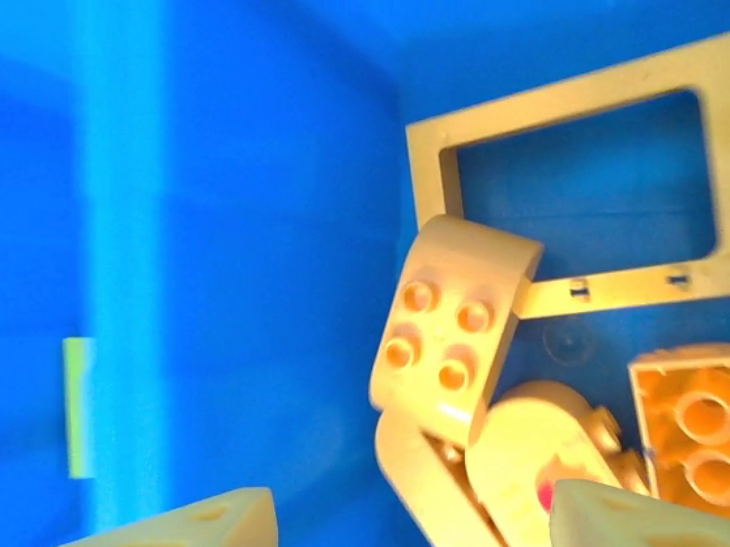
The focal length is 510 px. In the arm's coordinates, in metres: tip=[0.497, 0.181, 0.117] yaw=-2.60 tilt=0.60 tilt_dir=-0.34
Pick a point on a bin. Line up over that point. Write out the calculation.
Bin: at (200, 212)
Where the gripper would land: (494, 435)
Error right in the image: about -0.044 m
Error up in the image: about 0.058 m
Image right, in the arm's axes = (cos(yaw), sin(yaw)) = (cos(-2.60), sin(-2.60)) = (-0.857, -0.516)
Image up, in the arm's axes = (-sin(yaw), cos(yaw)) = (0.516, -0.857)
Move = error right * image right + error up * image up = -0.044 * (-0.857, -0.516) + 0.058 * (0.516, -0.857) = (0.068, -0.027) m
Target = tip + move = (0.497, 0.181) + (0.068, -0.027) = (0.565, 0.154) m
Distance to move = sqrt(0.068^2 + (-0.027)^2) = 0.073 m
Lined up to begin with (within 0.02 m)? 0.073 >= 0.02, so no
